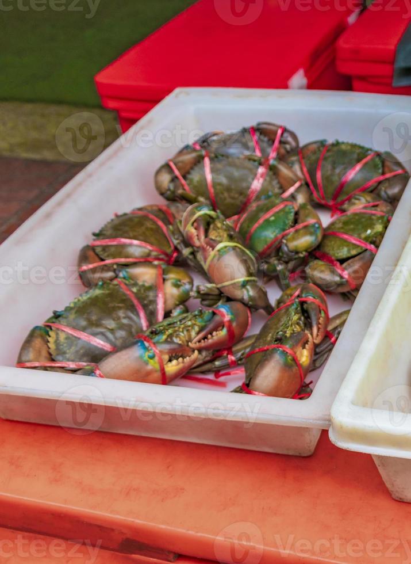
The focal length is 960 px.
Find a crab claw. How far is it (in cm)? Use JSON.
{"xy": [148, 362], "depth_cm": 86.5}
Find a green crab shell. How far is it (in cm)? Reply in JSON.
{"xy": [101, 321], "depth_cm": 95.9}
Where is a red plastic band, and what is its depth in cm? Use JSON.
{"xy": [262, 171], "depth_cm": 113.3}
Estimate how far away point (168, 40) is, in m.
1.398
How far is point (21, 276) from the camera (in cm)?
99.6
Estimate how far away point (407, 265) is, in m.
0.808
